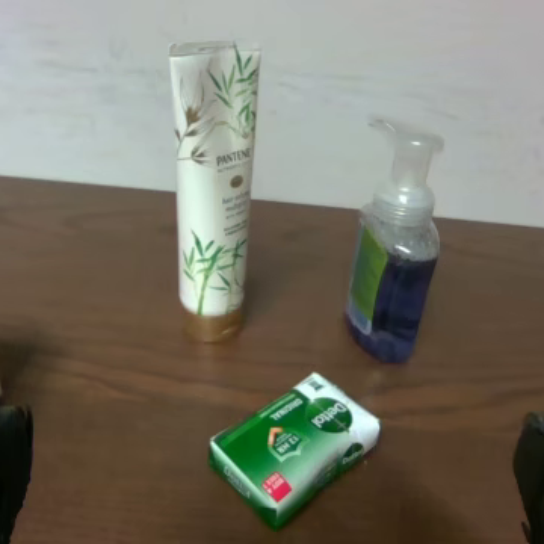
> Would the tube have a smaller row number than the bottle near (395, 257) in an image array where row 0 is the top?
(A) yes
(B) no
(A) yes
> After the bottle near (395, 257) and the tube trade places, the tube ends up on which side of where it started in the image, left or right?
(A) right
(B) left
(A) right
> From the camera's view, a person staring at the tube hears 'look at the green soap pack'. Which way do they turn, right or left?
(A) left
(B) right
(B) right
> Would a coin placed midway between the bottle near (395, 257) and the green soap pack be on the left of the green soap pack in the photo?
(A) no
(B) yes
(A) no
